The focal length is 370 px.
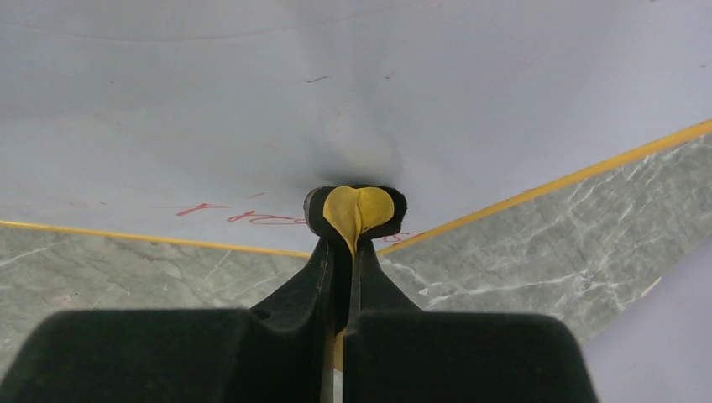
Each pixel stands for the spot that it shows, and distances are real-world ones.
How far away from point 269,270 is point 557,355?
0.816 feet

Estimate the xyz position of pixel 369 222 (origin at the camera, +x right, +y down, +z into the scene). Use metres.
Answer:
(0.002, 0.008, 0.135)

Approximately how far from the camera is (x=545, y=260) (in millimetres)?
344

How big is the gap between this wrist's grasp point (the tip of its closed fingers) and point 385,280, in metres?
0.054

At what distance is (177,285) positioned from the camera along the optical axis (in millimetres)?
245

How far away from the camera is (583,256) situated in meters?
0.359

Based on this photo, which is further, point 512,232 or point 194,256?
point 512,232

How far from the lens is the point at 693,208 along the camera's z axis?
393 mm

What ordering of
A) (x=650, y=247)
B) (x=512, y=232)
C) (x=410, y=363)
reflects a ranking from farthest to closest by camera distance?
(x=650, y=247) > (x=512, y=232) > (x=410, y=363)

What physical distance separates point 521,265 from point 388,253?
0.137m

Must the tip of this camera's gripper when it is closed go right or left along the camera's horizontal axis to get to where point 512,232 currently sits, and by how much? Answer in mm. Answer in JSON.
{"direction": "right", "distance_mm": 139}

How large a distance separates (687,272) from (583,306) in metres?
0.172

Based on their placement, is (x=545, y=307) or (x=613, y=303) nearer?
(x=545, y=307)

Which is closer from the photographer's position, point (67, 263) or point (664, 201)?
point (67, 263)

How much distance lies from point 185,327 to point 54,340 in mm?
11

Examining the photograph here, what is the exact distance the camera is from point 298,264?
0.877 ft

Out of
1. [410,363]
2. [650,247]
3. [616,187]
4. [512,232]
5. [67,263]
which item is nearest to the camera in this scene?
[410,363]

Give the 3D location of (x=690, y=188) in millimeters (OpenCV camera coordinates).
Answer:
(349, -12, 383)

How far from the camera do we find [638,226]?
0.373 metres

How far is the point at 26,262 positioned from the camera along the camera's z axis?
0.214 meters

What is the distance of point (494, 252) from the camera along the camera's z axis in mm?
322

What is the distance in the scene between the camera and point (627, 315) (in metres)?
0.421

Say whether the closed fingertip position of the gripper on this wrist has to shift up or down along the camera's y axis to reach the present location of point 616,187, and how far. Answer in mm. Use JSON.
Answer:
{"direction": "up", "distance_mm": 30}

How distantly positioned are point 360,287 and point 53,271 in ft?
0.752

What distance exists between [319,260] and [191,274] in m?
0.171

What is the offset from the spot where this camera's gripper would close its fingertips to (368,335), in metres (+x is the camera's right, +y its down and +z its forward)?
(0.006, -0.007, -0.117)

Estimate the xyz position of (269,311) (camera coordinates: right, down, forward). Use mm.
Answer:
(-19, 22, 73)
